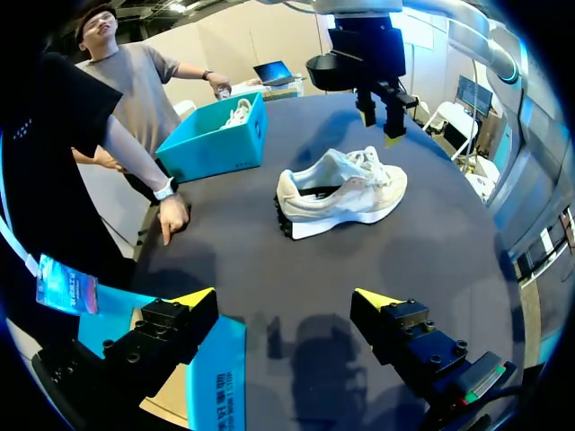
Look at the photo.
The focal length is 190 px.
Is it the spot at pixel <243, 262> or the spot at pixel <238, 321> that's closer to the camera? Reply in plain English.
The spot at pixel <238, 321> sits closer.
distance the spot at pixel <307, 118> and the spot at pixel <243, 262>
(Unit: cm) Reply in plain English.
roughly 61.7 cm
What depth does the camera see the spot at pixel <130, 187> at (cm)? Reply in plain English.
137.3 cm.
Is the distance from the camera to the spot at pixel <307, 118> greater than the distance to the spot at pixel <237, 278>?
Yes
what is distance of the spot at pixel <183, 289> to the camera
(Unit: cm) Reply in plain English.
Somewhere near 32.6 cm.
Looking at this photo, what's the depth of the spot at pixel <318, 227> (cm)? Reply in plain English.
About 34.5 cm from the camera.
